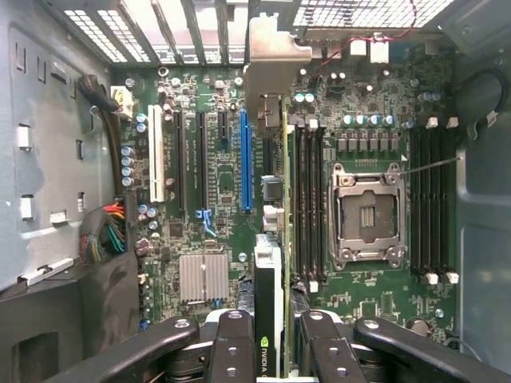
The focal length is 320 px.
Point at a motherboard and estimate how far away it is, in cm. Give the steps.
Position in the image: (373, 251)
Endpoints: (138, 208), (453, 191)
Size in the image = sqrt((453 - 138)^2 + (208 - 191)^2) = 315 px
True size: about 30.3 cm
Distance = focal length * true size / size in the image = 320 * 30.3 / 315 = 30.8 cm
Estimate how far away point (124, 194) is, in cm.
27.3
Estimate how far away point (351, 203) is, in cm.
30.1
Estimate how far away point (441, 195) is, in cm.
30.6
